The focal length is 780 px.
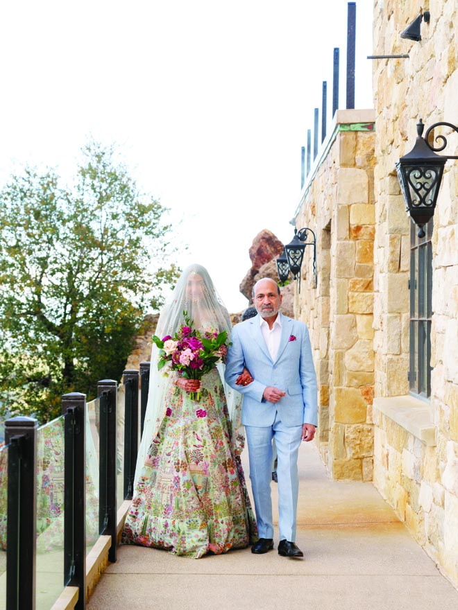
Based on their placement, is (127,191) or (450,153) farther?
(127,191)

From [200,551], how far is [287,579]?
0.66 meters

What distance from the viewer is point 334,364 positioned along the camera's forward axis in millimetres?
7926

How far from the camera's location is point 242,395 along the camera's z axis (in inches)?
211

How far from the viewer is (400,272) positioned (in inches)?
265

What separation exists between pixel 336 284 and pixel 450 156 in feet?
12.0

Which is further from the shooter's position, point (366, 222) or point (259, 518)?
point (366, 222)

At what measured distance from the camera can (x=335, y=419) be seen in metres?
7.87

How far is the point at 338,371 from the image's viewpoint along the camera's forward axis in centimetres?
789

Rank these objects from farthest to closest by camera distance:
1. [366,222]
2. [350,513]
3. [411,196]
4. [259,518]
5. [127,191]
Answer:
[127,191], [366,222], [350,513], [259,518], [411,196]

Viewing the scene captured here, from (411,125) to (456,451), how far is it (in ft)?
8.46

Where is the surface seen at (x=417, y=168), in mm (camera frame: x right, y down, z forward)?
(997, -725, 4129)

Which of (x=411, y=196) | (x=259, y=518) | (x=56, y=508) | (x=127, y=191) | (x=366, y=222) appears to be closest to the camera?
(x=56, y=508)

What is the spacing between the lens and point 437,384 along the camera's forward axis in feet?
15.9

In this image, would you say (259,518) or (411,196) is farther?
(259,518)

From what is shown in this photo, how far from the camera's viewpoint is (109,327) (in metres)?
16.8

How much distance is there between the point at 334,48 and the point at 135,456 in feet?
19.7

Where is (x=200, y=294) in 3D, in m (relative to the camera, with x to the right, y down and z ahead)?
(-0.19, -0.07, 5.24)

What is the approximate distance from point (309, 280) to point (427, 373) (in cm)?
534

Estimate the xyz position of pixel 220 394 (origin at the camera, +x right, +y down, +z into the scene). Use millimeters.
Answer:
(-59, 608, 5277)

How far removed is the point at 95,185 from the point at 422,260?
12.3 m

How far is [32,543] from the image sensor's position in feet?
9.36

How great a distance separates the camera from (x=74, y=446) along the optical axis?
3838 millimetres
